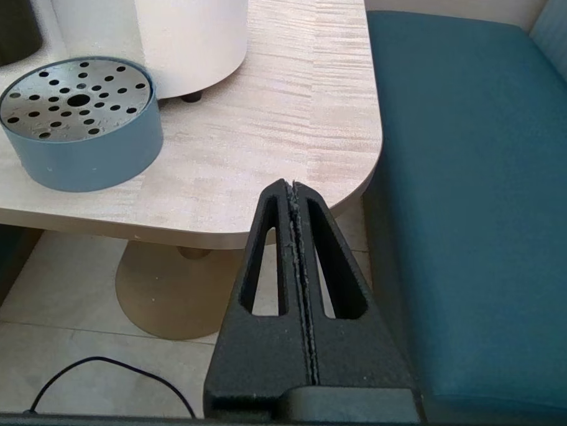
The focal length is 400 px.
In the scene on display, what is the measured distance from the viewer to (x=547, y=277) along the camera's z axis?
2.225 feet

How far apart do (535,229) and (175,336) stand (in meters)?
0.815

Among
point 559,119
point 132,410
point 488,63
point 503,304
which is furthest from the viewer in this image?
point 488,63

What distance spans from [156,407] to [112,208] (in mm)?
766

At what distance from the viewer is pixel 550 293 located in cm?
66.1

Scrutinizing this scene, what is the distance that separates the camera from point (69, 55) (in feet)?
1.136

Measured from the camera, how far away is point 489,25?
1286mm

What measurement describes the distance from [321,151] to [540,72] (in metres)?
1.040

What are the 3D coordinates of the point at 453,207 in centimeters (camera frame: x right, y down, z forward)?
(31.1, -1.1, 76.3)

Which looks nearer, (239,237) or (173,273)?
(239,237)

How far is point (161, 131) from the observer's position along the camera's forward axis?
34.3 centimetres

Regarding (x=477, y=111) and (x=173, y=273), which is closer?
(x=477, y=111)

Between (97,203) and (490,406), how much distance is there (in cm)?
57.1

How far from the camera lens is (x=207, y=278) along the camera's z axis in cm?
110.6

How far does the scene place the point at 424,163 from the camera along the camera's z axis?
83.6cm

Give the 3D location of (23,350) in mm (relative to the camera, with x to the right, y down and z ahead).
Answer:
(-647, 343, 942)

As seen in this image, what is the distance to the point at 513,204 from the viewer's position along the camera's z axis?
78.2 cm

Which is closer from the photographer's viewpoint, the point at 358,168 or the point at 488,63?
the point at 358,168

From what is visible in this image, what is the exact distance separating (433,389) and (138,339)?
71.9 cm

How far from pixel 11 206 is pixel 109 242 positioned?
0.940m

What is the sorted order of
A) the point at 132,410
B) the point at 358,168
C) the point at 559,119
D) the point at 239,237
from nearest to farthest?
the point at 239,237
the point at 358,168
the point at 132,410
the point at 559,119

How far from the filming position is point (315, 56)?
47.7 cm

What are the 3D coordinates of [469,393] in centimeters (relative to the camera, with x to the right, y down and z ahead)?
(25.0, 24.5, 56.1)
